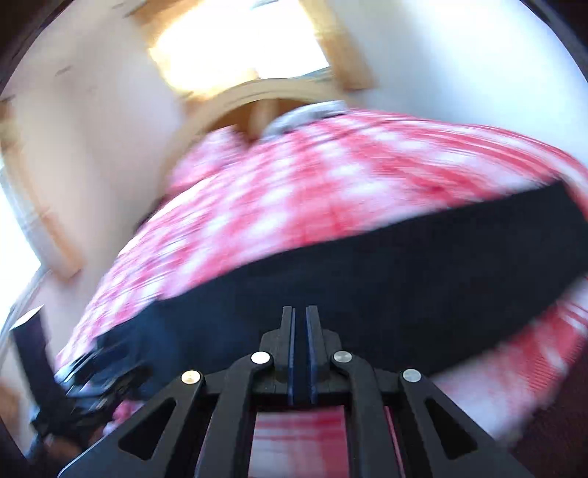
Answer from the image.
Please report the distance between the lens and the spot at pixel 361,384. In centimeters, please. 6 centimeters
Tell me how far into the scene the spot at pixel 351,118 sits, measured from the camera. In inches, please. 39 inches
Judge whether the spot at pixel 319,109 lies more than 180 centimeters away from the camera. no
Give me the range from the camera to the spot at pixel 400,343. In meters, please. 0.13 meters
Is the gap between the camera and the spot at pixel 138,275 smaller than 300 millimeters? no
